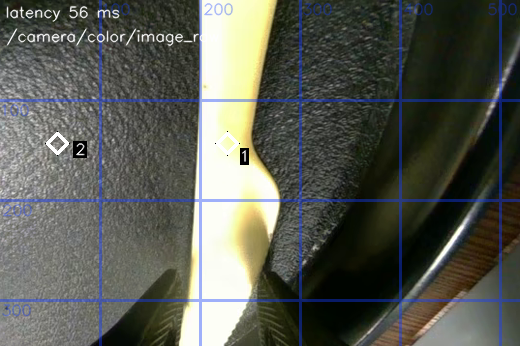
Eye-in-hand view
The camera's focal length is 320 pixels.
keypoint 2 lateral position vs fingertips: 44mm to the left
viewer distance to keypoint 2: 85mm
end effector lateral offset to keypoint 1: 2mm to the right
